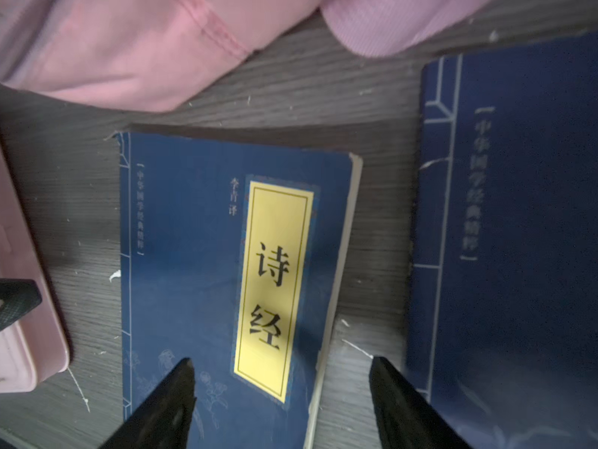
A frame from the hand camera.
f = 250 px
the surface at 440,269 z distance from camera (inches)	3.8
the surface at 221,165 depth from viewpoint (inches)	4.5
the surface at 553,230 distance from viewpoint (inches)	3.3
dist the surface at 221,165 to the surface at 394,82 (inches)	3.1
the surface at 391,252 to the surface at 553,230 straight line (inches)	1.9
